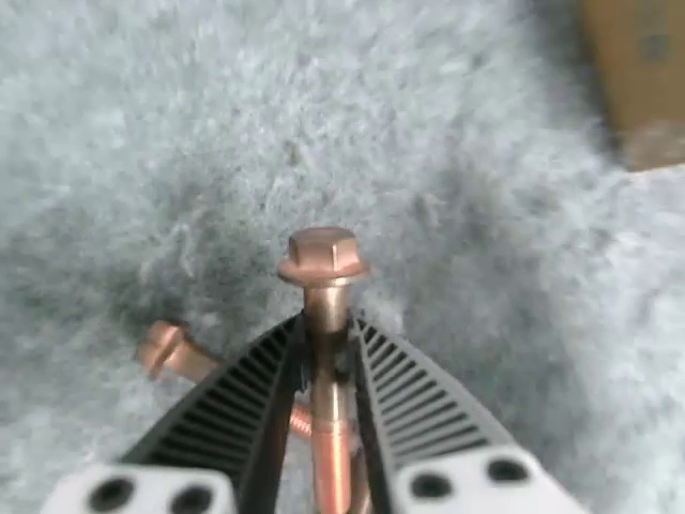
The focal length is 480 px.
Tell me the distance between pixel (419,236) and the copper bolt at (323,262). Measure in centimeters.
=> 6.4cm
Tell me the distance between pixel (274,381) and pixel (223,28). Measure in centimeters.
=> 12.2cm
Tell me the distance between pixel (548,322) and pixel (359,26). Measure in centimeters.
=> 12.4cm
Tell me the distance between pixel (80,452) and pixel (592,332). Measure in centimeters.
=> 17.9cm
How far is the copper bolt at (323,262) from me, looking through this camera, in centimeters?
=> 11.4cm
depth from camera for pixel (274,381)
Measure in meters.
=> 0.103m
